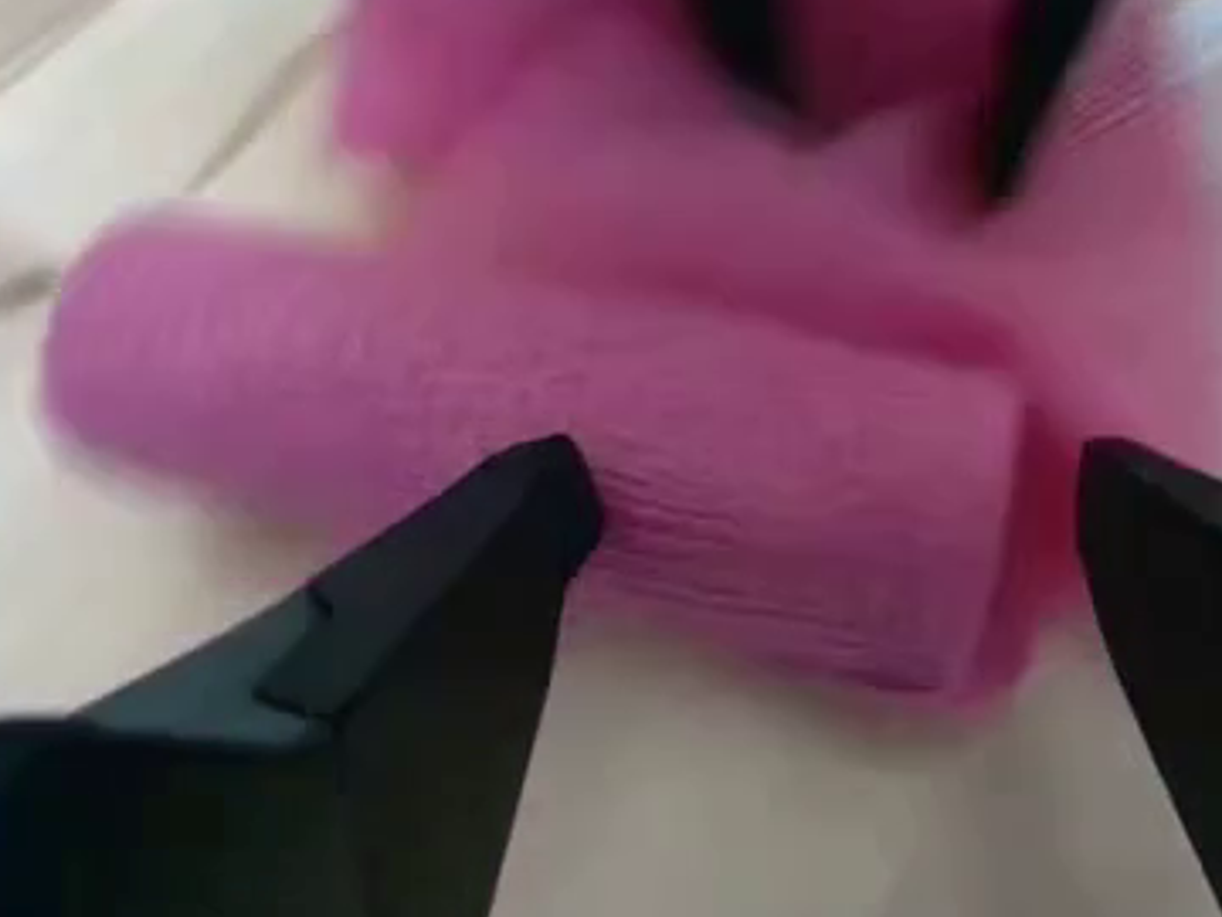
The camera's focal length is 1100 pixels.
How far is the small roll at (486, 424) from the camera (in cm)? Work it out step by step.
Actual size ≈ 10.6 cm
Opposite edges: (56, 322), (1007, 549)
Size in pixels = sqrt((1007 - 56)^2 + (549 - 322)^2) = 978 px
Distance = focal length * actual size / size in pixels = 1100 * 10.6 / 978 = 11.9 cm
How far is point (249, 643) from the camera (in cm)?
6.5
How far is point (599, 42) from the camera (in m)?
0.16
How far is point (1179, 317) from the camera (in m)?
0.14
